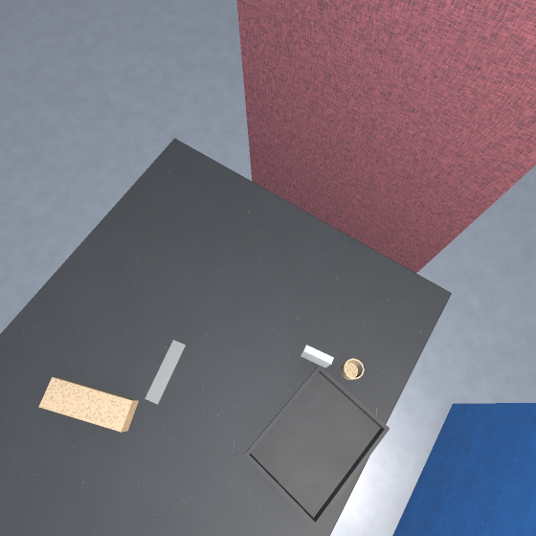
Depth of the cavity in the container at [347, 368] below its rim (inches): 1.2
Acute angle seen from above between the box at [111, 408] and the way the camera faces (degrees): 74
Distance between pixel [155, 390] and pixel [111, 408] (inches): 2.8
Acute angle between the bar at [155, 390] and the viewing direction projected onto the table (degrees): 23
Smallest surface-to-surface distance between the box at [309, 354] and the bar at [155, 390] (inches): 7.9
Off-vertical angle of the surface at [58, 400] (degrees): 90
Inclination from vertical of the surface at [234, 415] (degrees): 90
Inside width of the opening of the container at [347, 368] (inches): 1.1
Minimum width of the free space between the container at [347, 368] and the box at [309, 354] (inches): 0.9
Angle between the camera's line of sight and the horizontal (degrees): 70
